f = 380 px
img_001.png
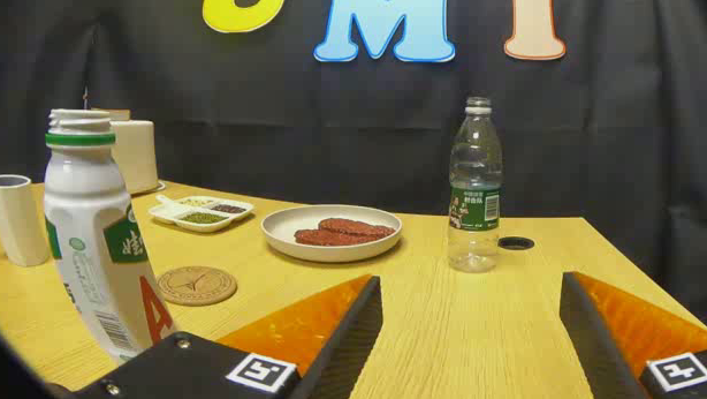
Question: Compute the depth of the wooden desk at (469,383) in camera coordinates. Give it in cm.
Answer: 23.0 centimetres.

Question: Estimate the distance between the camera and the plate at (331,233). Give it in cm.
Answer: 55.7 centimetres.

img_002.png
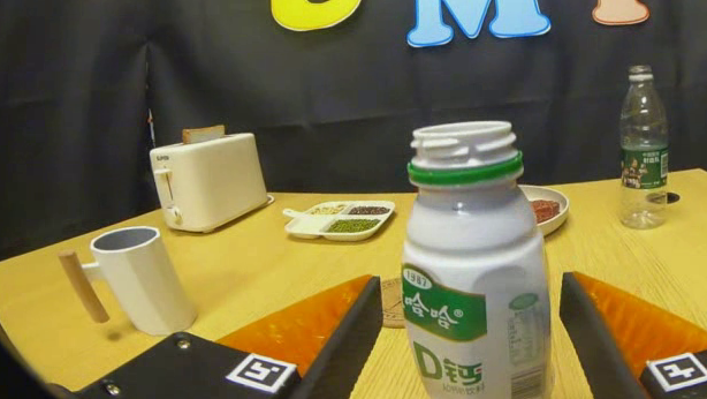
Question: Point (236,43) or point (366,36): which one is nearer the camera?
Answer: Point (366,36).

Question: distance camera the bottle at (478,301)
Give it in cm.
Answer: 11.2 centimetres.

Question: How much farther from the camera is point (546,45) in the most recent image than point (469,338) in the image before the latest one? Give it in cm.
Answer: 41.6 centimetres.

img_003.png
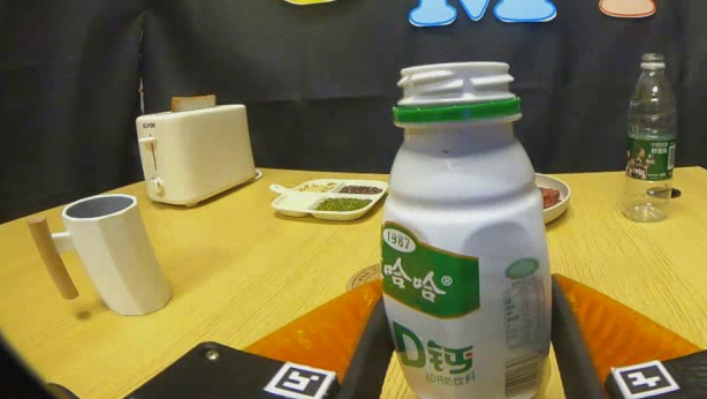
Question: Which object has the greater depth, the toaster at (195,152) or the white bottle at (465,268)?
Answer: The toaster.

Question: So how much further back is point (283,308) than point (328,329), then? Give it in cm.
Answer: 18.0 centimetres.

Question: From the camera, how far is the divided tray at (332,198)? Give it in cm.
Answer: 56.6 centimetres.

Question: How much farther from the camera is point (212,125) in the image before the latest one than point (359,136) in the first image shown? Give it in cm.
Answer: 23.3 centimetres.

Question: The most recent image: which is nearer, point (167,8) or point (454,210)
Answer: Point (454,210).

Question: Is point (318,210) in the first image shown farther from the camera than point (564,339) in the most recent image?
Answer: Yes.

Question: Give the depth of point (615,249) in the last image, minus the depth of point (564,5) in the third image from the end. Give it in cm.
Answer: -36.7 centimetres.

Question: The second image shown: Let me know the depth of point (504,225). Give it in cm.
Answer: 11.0 centimetres.

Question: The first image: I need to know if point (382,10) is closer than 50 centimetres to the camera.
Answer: No.

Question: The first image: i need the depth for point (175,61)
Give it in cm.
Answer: 101.8 centimetres.

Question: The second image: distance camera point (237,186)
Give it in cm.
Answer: 74.6 centimetres.

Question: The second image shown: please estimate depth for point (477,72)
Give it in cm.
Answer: 78.9 centimetres.

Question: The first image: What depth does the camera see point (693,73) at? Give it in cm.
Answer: 50.2 centimetres.

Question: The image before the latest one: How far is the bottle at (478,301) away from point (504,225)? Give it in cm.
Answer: 3.0 centimetres.

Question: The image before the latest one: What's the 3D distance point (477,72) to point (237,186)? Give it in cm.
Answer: 60.5 centimetres.

